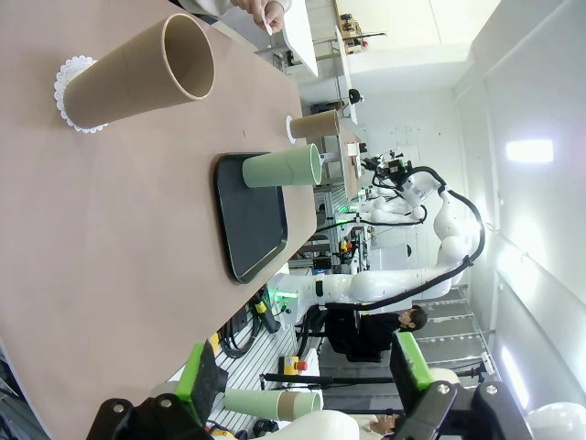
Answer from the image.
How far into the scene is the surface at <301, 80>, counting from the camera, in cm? Close to 405.2 cm.
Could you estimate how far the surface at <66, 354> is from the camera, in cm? Somewhere near 27.0 cm.
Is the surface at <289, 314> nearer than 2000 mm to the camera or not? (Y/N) Y
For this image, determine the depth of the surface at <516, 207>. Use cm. About 313.3 cm from the camera.
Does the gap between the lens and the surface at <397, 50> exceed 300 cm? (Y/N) Y
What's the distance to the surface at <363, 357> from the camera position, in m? Approximately 3.115 m.
